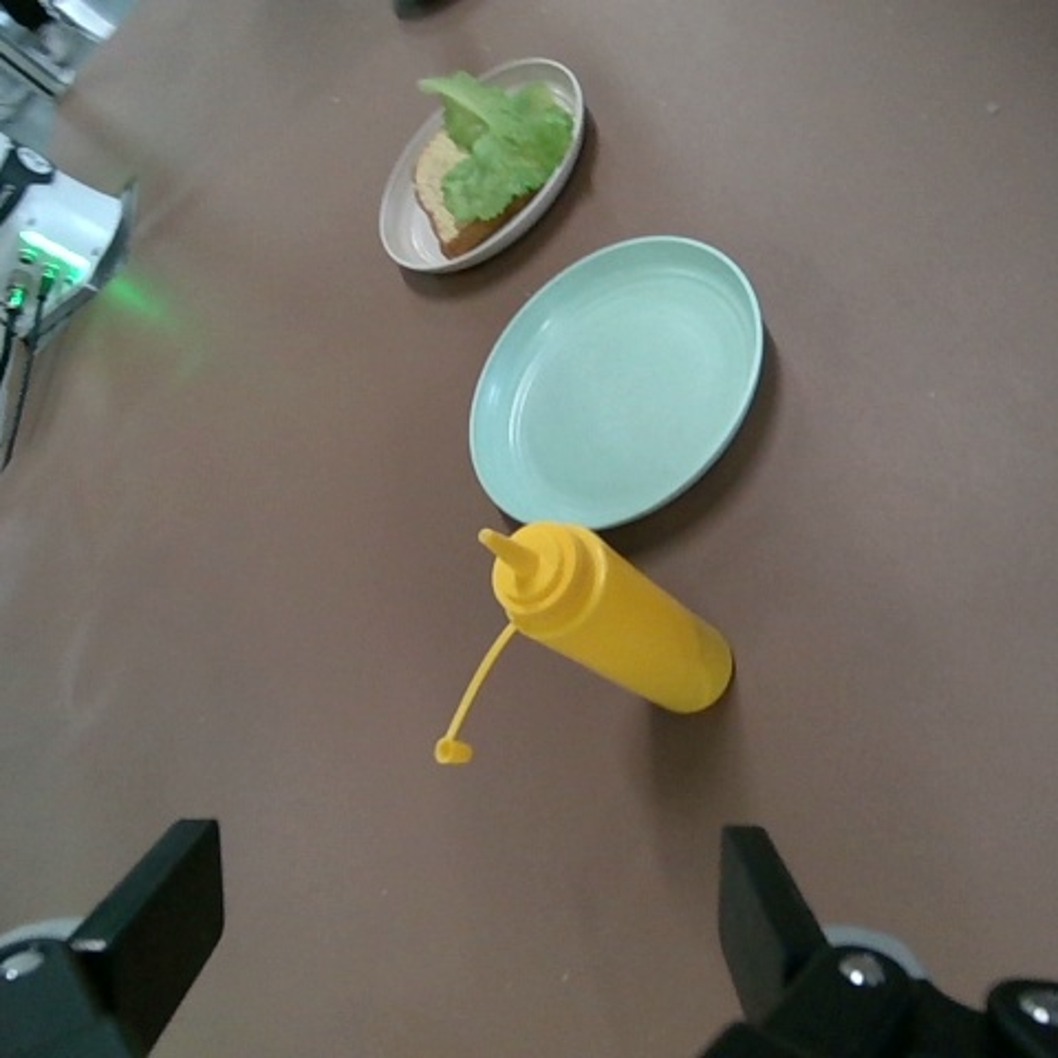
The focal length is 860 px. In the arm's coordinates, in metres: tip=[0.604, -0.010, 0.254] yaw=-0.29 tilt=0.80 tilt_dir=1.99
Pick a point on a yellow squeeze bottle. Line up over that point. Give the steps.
Yellow squeeze bottle: pixel (569, 594)
Spot straight below the gripper: (845, 895)
Gap right in the image ~ -0.046 m
Gap up in the image ~ 0.101 m
Image right, in the arm's axes = (cos(yaw), sin(yaw)) = (cos(-0.29), sin(-0.29)) = (0.958, -0.286)
Image up, in the arm's axes = (-sin(yaw), cos(yaw)) = (0.286, 0.958)
Move = gap right * image right + gap up * image up = -0.046 * (0.958, -0.286) + 0.101 * (0.286, 0.958) = (-0.015, 0.110) m
Target = tip + move = (0.604, -0.010) + (-0.015, 0.110) = (0.589, 0.100) m
Distance to move = sqrt((-0.015)**2 + 0.110**2) = 0.111 m
Lined up already (within 0.02 m)? 0.111 >= 0.02, so no
